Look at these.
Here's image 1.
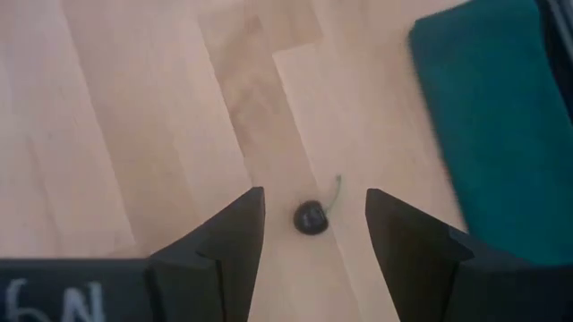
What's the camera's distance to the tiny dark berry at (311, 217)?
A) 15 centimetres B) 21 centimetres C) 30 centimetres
B
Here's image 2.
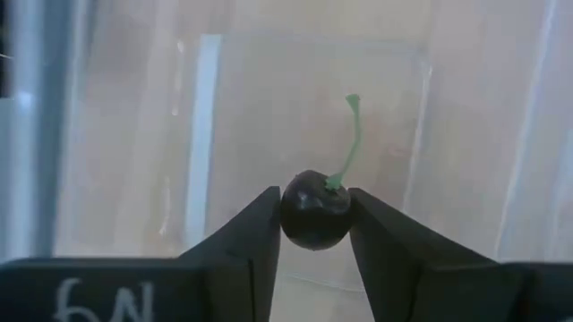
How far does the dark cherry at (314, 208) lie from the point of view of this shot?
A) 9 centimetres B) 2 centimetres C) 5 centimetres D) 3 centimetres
A
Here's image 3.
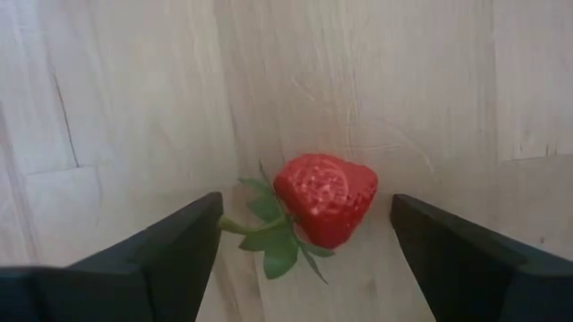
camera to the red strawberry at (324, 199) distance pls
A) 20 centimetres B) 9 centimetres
B
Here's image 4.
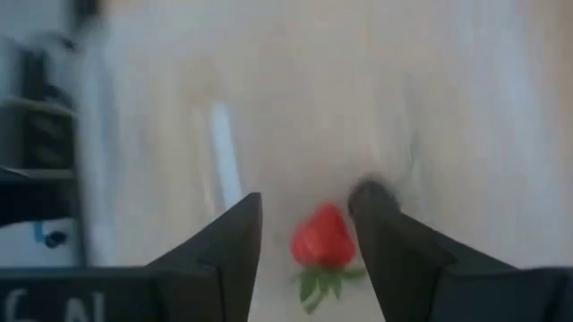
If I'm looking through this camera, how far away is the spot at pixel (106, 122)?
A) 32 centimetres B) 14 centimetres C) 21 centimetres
C
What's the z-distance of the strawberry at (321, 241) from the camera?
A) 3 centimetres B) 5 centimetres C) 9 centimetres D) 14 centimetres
D
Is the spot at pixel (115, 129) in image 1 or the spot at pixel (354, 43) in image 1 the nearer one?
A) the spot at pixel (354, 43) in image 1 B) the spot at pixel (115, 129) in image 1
B
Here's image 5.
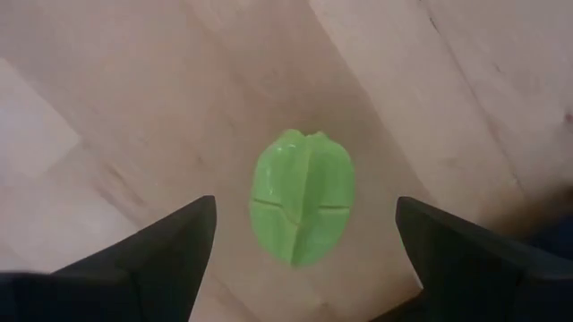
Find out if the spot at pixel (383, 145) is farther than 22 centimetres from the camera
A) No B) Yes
A
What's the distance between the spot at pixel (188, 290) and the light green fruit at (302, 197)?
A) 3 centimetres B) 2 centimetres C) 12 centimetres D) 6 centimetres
D
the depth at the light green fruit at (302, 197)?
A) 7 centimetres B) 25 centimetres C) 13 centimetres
C
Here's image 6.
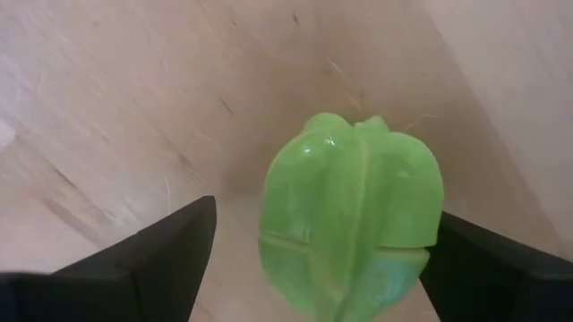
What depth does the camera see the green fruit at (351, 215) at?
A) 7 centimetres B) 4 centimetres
A
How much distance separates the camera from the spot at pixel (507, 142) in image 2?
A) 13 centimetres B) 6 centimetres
A
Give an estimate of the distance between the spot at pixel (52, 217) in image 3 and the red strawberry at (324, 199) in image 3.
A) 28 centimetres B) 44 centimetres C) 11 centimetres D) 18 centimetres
C
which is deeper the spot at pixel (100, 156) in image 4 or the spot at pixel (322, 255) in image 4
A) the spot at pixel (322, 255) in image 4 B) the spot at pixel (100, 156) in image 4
B
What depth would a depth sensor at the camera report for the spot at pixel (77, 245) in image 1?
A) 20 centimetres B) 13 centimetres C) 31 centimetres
A
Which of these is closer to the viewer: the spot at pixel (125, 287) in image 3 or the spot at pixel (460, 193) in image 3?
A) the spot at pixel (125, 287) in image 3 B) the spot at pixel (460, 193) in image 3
A
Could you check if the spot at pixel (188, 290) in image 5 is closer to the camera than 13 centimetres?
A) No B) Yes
B
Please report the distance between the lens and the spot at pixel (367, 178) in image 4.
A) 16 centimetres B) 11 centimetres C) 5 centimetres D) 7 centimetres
A
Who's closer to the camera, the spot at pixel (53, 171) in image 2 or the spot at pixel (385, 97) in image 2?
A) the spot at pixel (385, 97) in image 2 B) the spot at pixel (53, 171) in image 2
A
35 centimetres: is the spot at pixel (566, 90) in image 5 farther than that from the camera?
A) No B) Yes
A
